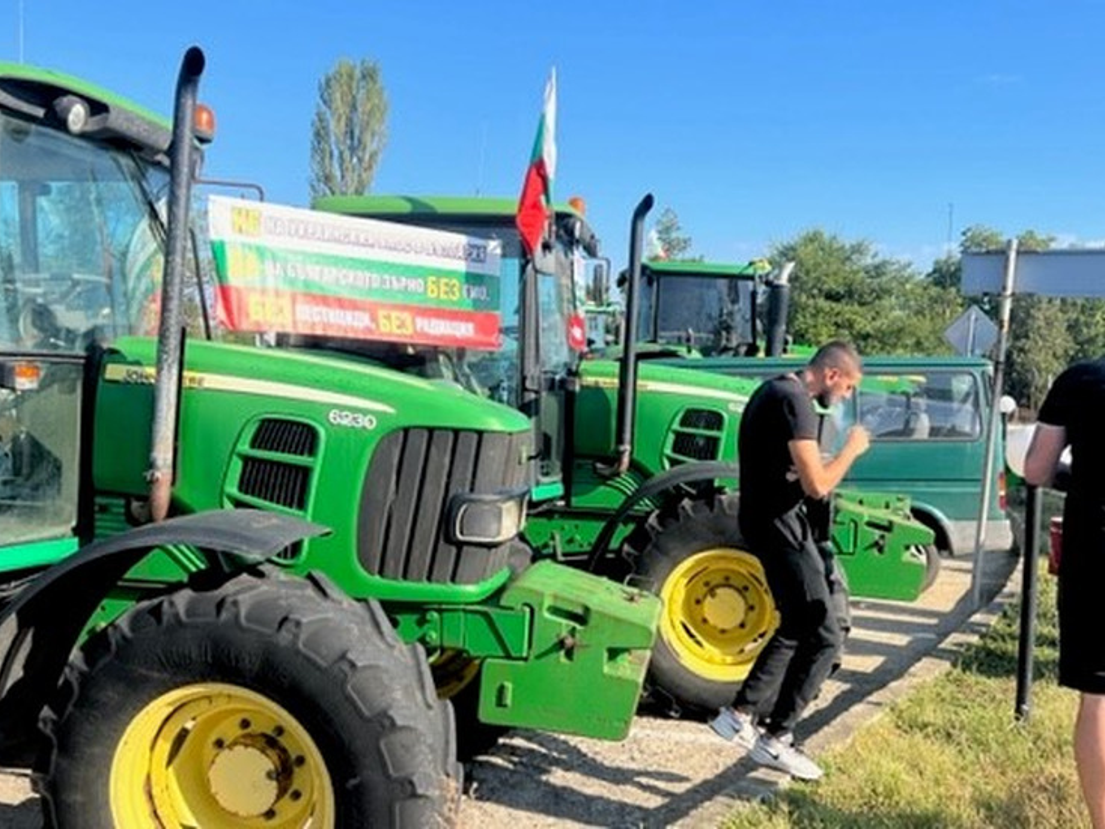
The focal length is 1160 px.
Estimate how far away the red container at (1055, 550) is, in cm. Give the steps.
Opposite edges: (1056, 516), (1054, 575)
Physical size ≈ 26.4 cm
Apparent size = sqrt((1056 - 1054)^2 + (575 - 516)^2) = 59 px
Distance = focal length * physical size / apparent size = 1160 * 26.4 / 59 = 519.1 cm
